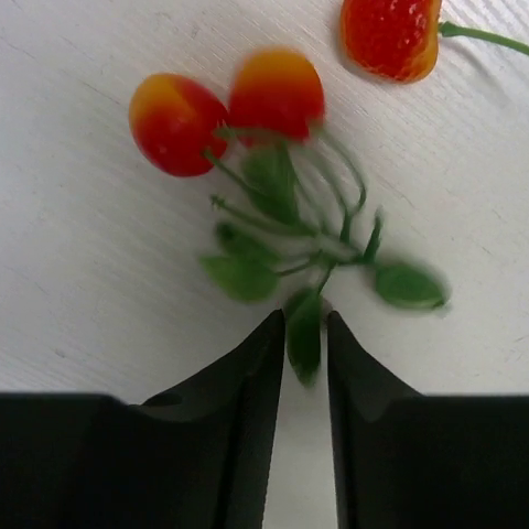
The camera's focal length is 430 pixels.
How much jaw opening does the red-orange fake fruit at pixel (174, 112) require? It measures about 2.3 centimeters.
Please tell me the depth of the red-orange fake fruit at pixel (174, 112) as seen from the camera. 10.7 centimeters or so.
